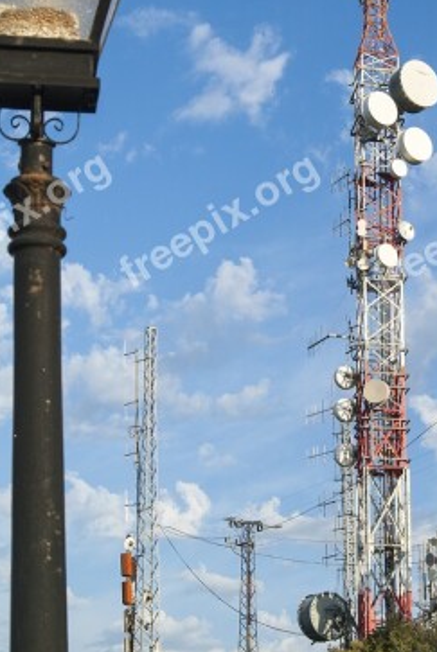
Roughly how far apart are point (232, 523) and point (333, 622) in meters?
24.0

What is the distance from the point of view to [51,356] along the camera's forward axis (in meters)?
4.46

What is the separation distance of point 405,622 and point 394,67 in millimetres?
24433

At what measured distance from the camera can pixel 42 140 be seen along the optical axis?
15.1ft

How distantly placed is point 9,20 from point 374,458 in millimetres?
36716

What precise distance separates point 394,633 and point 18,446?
19.1m

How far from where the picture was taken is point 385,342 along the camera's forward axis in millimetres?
42282

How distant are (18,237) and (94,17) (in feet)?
2.48

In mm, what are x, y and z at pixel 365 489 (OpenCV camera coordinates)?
(4232, 4695, 40269)

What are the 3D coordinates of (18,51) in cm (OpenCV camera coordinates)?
(-64, -88, 450)

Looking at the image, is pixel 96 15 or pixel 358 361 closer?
pixel 96 15

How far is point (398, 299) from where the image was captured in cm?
4211

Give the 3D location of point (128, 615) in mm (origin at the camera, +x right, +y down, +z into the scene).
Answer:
(-2645, 8534, 41748)

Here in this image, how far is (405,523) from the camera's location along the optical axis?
132 ft

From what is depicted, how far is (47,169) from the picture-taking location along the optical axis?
4.59m

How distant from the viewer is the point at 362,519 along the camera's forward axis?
40109 mm

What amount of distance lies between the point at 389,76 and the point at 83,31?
40.1 meters

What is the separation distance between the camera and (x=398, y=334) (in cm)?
4211

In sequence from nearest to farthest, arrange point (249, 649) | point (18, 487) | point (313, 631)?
point (18, 487) < point (313, 631) < point (249, 649)

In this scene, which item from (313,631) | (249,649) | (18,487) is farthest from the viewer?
(249,649)

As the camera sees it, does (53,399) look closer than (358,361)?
Yes

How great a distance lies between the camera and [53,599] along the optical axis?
4.21 metres
